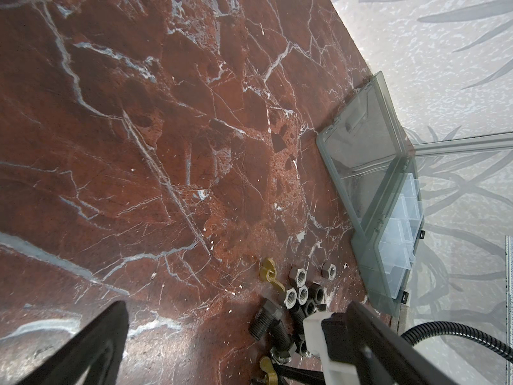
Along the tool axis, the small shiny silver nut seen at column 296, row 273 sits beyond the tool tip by 16.1 centimetres.
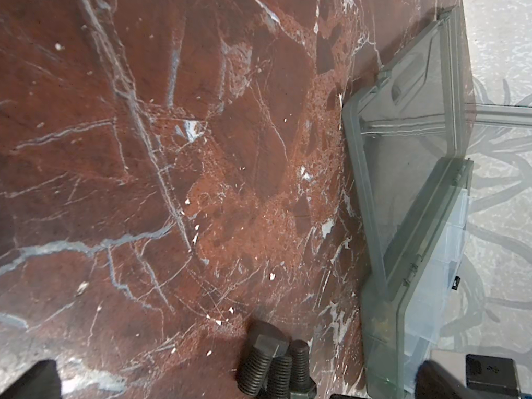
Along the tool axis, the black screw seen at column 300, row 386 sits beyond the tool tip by 11.4 centimetres.
